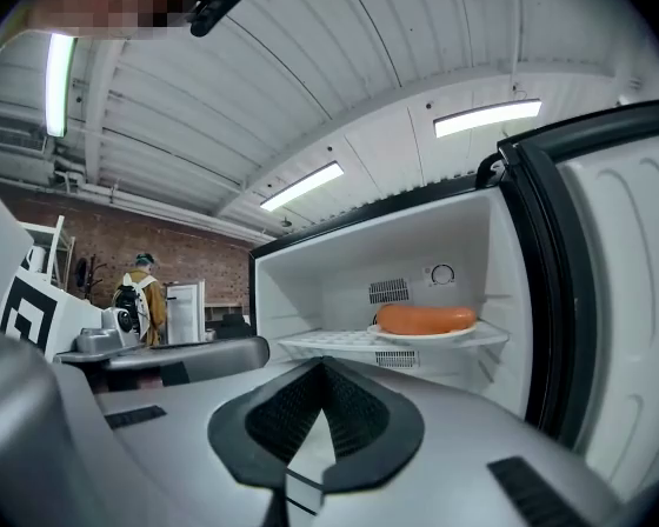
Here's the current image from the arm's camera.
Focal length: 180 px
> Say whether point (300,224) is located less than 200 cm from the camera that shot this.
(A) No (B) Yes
A
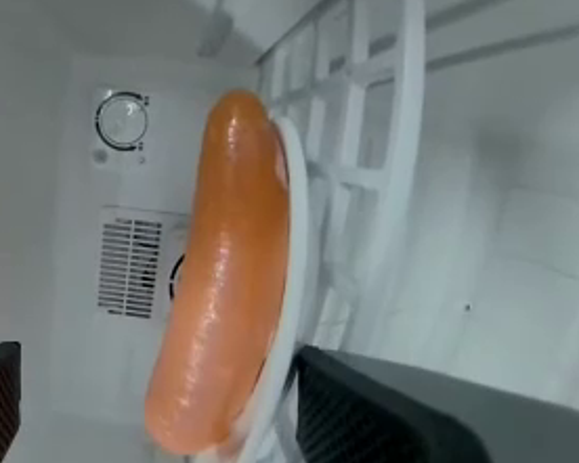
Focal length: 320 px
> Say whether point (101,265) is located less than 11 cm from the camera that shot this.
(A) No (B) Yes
A
